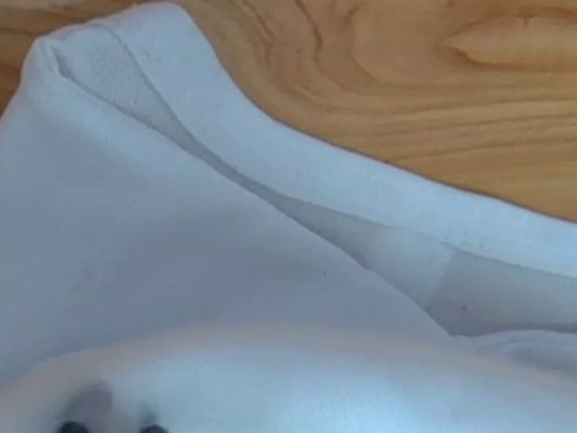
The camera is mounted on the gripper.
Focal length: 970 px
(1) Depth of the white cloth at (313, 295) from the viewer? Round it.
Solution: 22 centimetres.
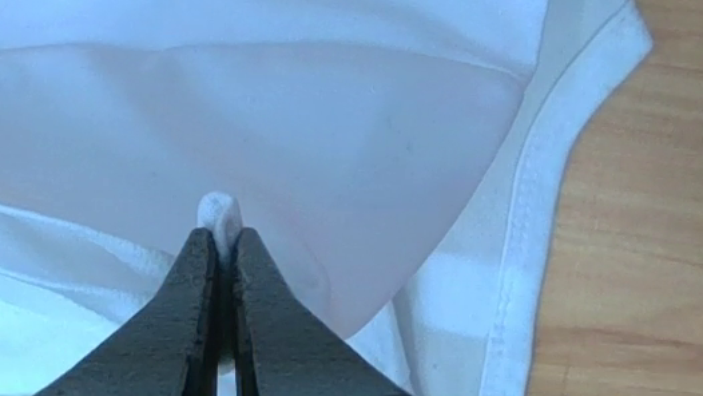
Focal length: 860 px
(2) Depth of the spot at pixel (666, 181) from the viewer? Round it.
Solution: 27 centimetres.
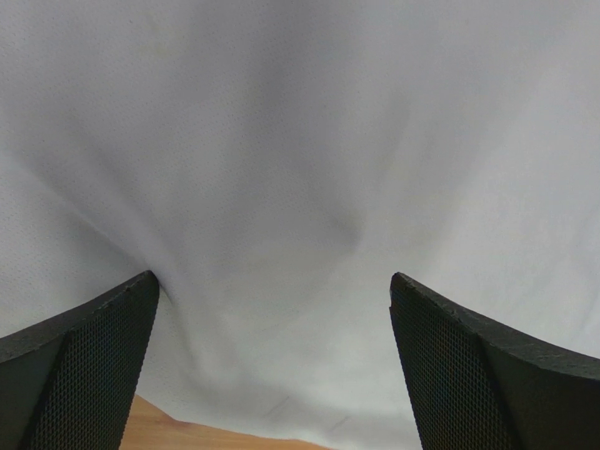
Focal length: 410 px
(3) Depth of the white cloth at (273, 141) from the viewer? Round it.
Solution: 14 centimetres.
